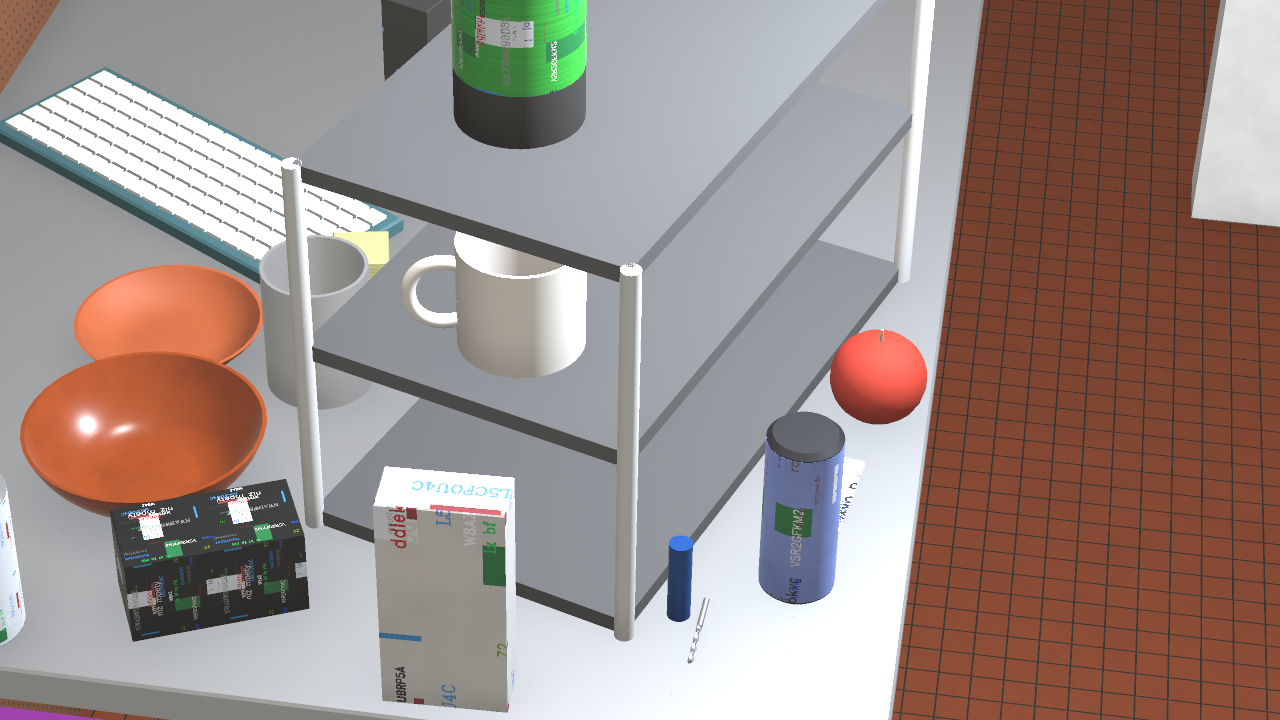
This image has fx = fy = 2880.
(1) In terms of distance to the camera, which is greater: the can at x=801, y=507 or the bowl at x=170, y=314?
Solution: bowl
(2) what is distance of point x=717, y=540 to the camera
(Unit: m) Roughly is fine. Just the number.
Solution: 2.0
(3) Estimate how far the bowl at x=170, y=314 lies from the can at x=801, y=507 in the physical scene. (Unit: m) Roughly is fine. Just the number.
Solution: 0.6
